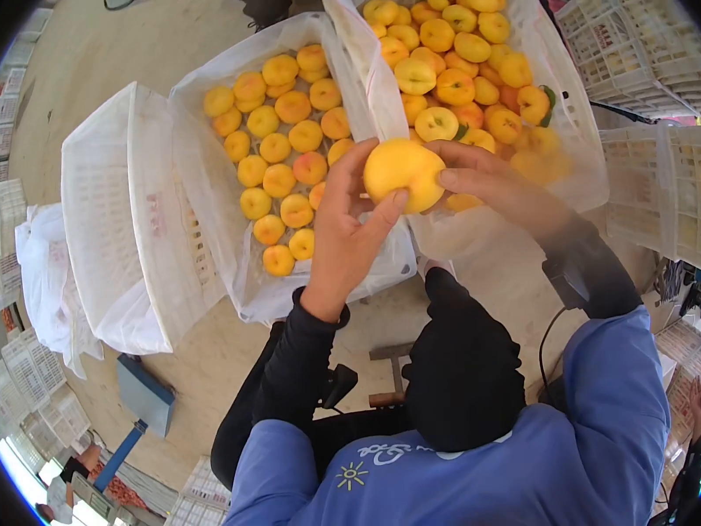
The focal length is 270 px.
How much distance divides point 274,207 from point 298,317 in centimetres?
38.5

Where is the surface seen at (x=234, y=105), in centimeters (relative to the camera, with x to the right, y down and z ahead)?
(-25.6, -34.1, 47.6)

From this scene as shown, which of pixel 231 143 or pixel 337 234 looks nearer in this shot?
pixel 337 234

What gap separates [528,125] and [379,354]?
656 millimetres

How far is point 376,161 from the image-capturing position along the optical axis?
21.8 centimetres

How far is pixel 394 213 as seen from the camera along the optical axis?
223 millimetres

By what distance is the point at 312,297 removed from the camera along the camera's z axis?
0.248m

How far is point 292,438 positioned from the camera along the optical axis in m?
0.244

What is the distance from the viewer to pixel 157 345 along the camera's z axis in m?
0.397

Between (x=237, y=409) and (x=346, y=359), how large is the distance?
39.7cm

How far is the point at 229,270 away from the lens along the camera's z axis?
19.19 inches

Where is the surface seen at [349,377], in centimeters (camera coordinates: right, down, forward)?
(-0.2, 14.8, 32.8)

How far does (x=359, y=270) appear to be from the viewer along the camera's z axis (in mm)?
239

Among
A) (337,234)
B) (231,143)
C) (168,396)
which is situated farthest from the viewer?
(168,396)

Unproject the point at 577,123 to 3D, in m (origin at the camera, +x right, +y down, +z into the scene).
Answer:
(0.358, -0.222, 0.267)

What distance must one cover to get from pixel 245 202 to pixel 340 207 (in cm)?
40.1

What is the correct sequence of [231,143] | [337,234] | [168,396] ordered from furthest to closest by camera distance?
[168,396], [231,143], [337,234]

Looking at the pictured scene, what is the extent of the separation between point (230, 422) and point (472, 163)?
1.534 ft

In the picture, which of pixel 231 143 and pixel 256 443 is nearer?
pixel 256 443

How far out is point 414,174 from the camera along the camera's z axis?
0.706ft

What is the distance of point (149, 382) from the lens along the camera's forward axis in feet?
2.547

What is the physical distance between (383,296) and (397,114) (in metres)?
0.472
